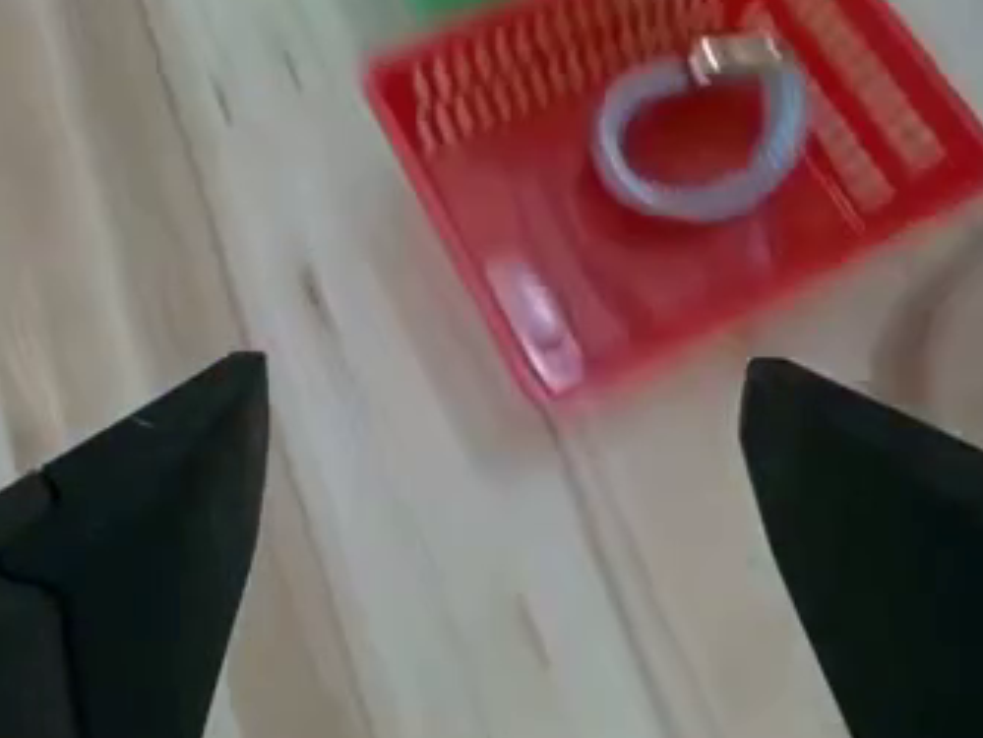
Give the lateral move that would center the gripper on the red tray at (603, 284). Right by 0.049 meters
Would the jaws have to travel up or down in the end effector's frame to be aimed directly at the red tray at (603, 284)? Down
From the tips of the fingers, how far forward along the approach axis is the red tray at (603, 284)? 0.189 meters
